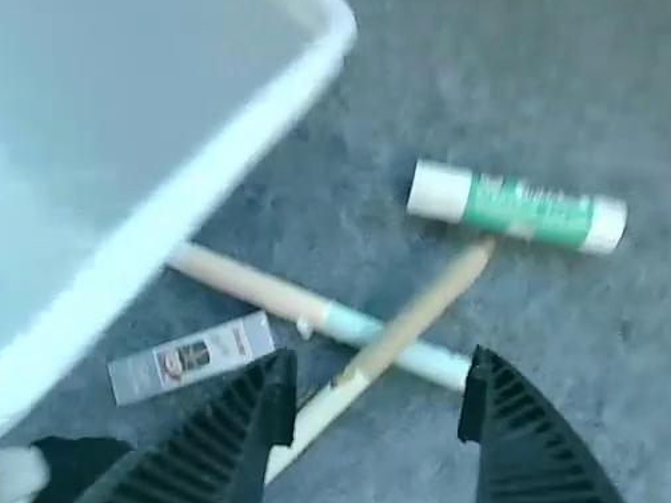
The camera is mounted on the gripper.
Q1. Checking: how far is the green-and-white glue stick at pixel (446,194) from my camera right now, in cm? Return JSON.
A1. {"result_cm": 23}

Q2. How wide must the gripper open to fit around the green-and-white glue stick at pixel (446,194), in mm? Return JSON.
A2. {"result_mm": 21}

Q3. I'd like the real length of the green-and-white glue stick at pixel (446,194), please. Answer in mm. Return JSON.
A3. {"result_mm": 82}

